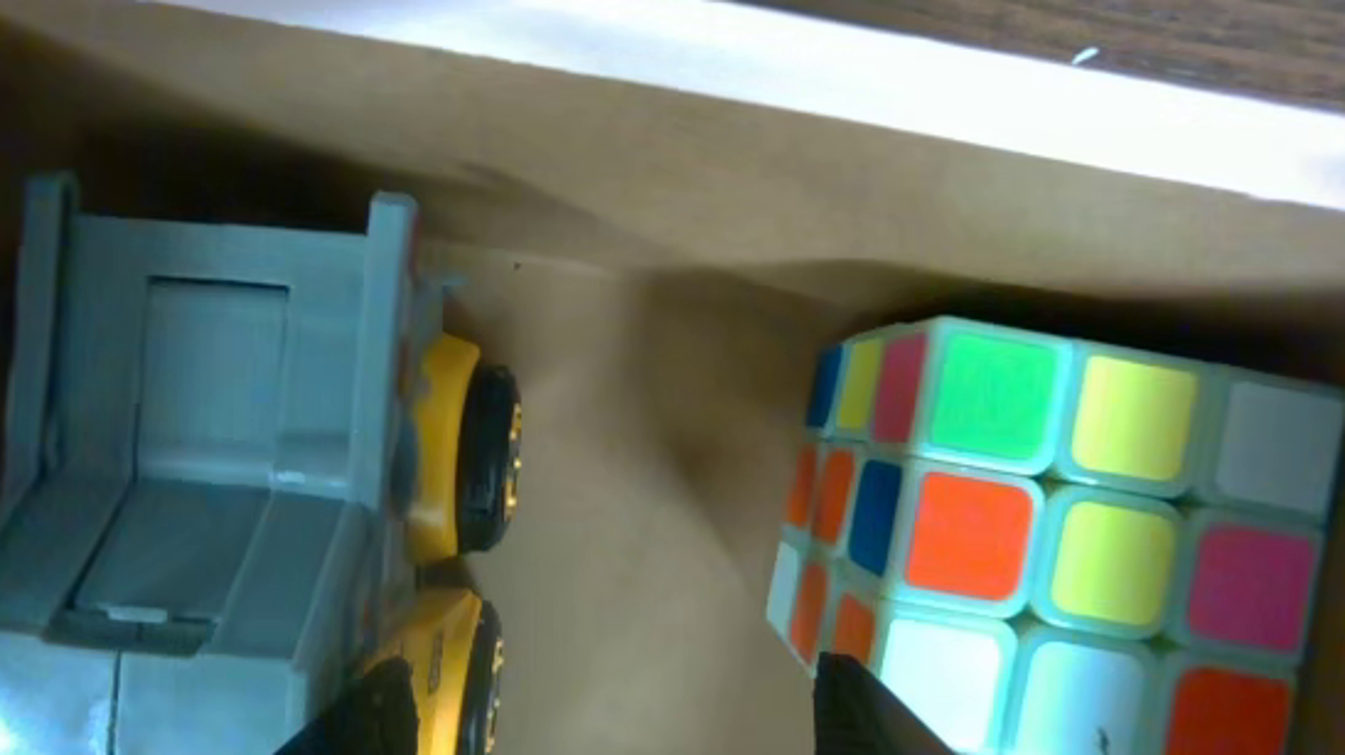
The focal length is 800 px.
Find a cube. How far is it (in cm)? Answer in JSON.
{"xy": [1110, 532], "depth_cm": 10.2}
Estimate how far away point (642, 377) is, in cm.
16.0
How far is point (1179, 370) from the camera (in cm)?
10.2
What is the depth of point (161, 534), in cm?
9.4
